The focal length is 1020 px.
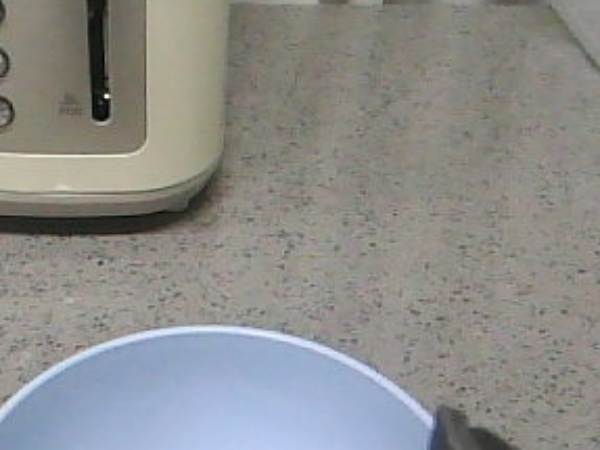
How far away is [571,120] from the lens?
0.551m

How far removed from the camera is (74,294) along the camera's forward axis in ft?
1.324

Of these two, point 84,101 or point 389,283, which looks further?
point 389,283

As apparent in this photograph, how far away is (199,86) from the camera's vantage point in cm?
40.9

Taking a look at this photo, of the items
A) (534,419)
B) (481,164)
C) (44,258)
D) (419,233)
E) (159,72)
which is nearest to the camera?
(534,419)

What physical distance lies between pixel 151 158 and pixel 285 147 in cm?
11.1

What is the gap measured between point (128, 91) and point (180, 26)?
1.27 inches

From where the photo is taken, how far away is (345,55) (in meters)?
0.598

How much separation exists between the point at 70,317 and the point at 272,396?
11.3 cm

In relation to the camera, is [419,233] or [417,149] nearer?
[419,233]

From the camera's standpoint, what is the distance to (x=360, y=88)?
565mm

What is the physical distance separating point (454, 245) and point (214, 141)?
113mm

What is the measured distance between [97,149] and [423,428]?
0.186 meters

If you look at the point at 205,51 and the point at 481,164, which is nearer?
the point at 205,51

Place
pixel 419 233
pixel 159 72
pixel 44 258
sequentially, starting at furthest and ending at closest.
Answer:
pixel 419 233 > pixel 44 258 > pixel 159 72

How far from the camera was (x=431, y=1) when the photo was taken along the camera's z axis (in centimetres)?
69.1

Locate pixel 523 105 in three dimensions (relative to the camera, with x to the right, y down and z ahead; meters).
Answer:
(0.117, -0.063, 0.561)

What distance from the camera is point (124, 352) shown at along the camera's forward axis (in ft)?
0.990

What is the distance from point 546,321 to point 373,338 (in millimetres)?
70

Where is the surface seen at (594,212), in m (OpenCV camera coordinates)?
(0.132, -0.005, 0.480)

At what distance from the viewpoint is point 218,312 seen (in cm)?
40.1

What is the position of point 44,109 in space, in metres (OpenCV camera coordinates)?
(-0.099, -0.045, 0.391)

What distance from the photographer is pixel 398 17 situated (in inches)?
25.46
